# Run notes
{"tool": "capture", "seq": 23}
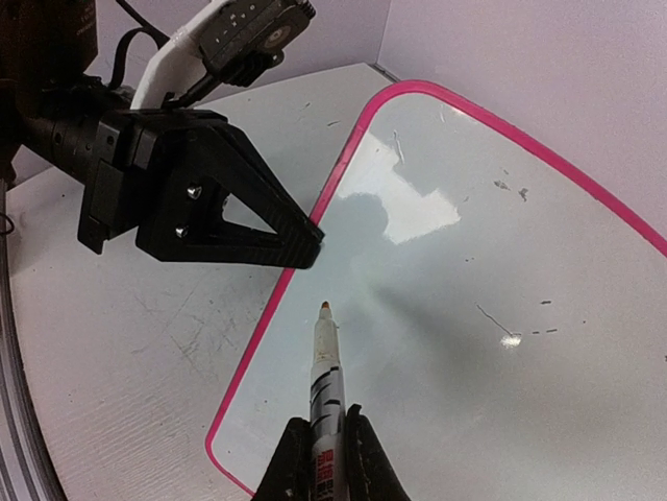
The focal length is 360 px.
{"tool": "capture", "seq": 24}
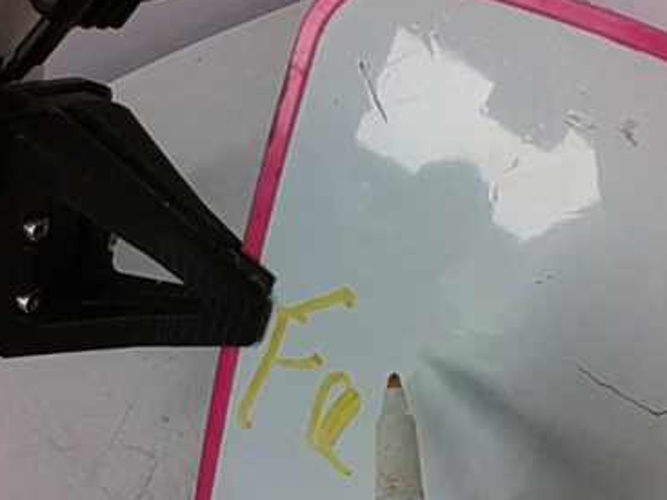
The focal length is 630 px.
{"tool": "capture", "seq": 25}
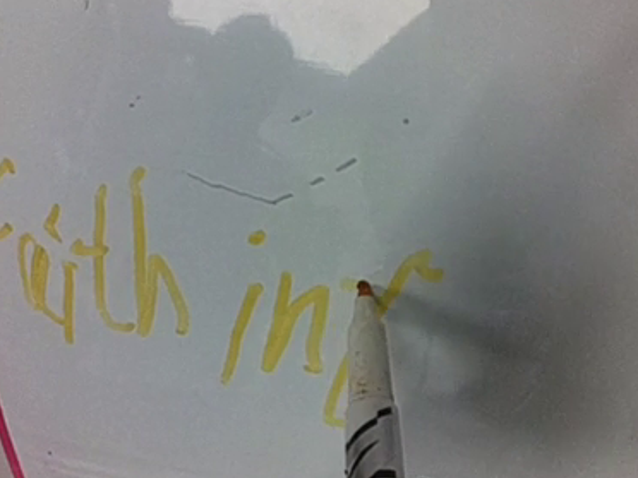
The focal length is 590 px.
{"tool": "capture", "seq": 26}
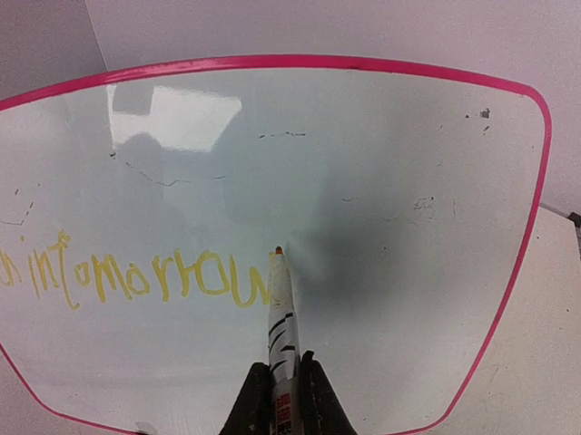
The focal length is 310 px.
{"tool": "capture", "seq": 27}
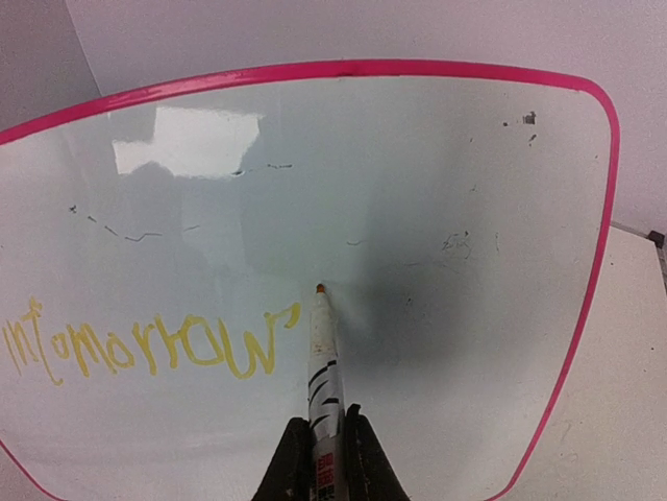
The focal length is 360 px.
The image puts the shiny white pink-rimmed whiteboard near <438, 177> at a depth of 12.9 centimetres.
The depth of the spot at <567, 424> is 27.2 centimetres.
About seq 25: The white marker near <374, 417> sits 9.9 centimetres from the camera.
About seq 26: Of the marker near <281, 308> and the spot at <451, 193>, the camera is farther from the spot at <451, 193>.
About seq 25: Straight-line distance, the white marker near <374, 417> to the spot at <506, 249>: 4.7 centimetres.
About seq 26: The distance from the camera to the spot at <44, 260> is 16.0 centimetres.
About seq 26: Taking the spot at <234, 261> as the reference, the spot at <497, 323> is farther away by 2.8 centimetres.
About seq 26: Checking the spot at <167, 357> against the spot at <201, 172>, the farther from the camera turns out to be the spot at <167, 357>.
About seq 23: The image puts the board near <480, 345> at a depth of 14.8 centimetres.
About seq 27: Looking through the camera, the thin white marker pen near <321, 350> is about 10.9 centimetres away.
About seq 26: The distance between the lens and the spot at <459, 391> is 22.2 centimetres.
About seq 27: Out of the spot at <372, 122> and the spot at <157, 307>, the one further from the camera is the spot at <157, 307>.
